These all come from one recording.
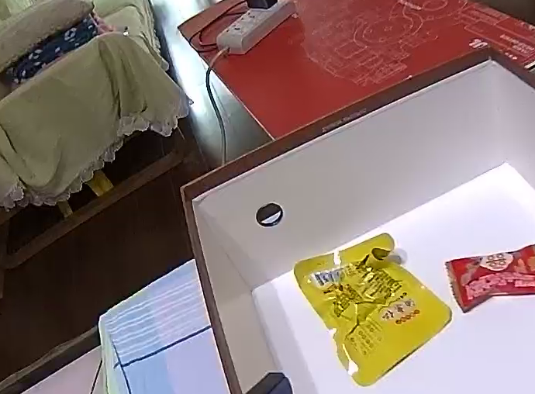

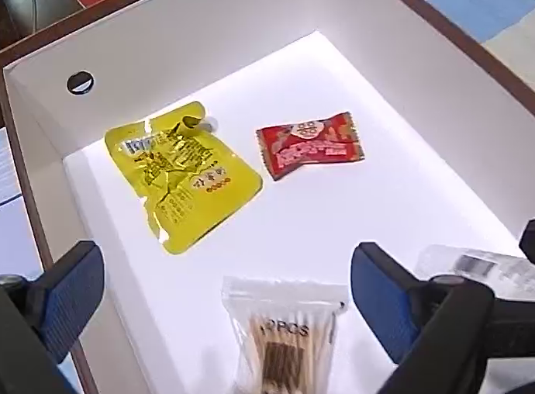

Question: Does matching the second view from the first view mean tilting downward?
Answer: yes

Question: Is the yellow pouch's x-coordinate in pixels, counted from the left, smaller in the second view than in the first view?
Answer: yes

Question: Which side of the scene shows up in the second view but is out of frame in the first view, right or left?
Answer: right

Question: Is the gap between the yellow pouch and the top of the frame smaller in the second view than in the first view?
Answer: yes

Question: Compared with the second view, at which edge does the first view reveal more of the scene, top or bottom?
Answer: top

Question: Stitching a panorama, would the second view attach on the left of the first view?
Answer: no

